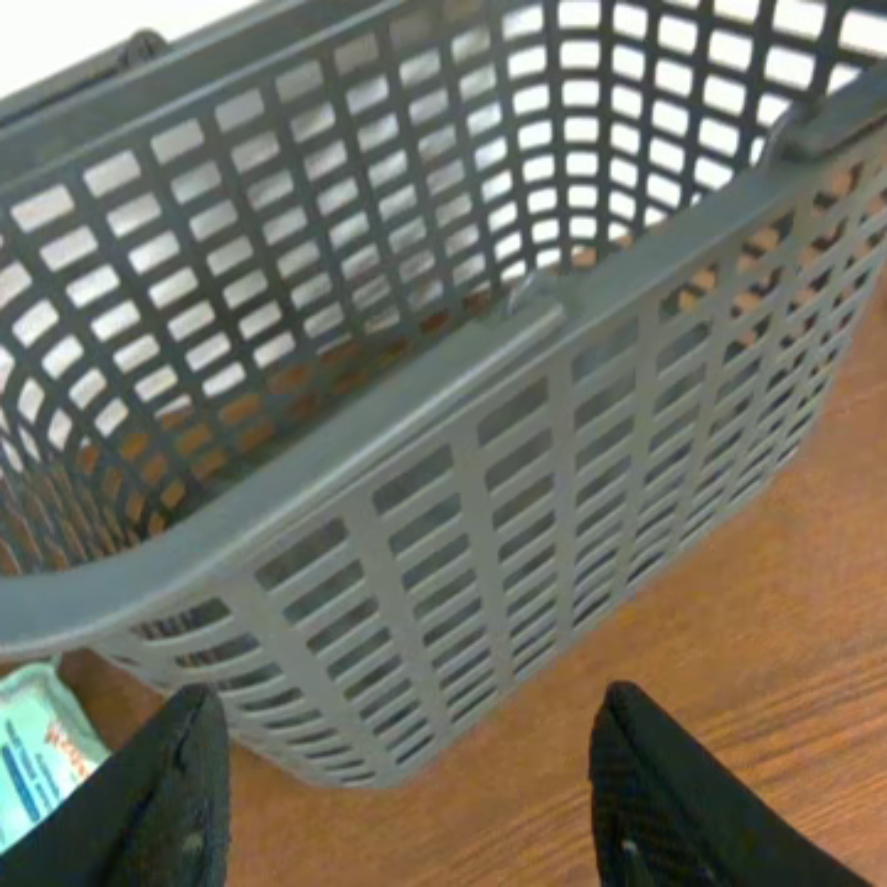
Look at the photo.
If you had to nudge the wipes packet at (13, 730) into the gripper's reach, which direction, right or left, in the camera frame would you nudge it? -> Right
To turn away from the wipes packet at (13, 730), should the wrist camera pan right or left? -> Right
